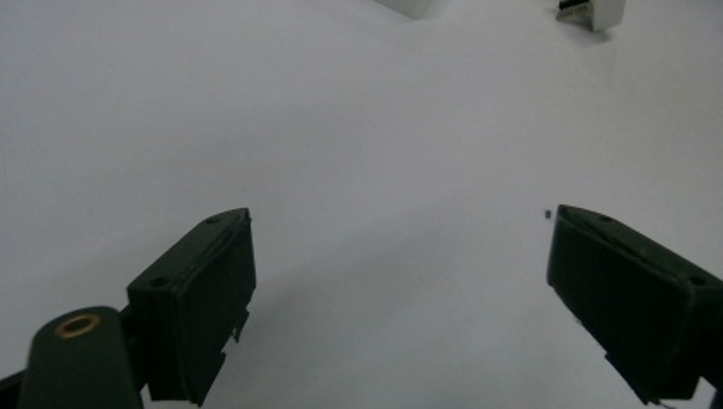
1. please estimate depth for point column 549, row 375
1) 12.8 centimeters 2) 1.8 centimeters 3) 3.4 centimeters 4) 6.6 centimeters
1)
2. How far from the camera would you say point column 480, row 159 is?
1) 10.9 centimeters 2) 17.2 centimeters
2)
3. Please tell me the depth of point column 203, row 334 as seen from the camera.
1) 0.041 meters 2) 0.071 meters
2)
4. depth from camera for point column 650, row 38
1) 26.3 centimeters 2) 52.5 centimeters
1)
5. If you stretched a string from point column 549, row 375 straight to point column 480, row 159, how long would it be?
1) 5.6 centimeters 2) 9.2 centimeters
2)
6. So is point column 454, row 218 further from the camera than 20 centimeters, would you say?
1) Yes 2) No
2)
